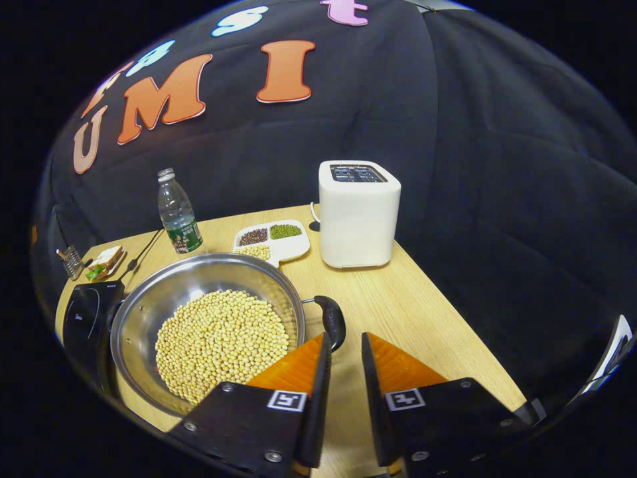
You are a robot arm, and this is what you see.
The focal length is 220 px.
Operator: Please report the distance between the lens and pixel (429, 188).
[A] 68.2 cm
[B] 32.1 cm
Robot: A
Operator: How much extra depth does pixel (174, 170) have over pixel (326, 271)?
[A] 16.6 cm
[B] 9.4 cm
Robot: A
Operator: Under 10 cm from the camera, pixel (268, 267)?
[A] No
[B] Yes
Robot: A
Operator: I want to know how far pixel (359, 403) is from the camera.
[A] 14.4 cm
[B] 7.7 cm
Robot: A
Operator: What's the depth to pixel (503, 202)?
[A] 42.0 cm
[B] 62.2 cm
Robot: A
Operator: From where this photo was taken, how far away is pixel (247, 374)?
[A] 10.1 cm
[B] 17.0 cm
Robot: B
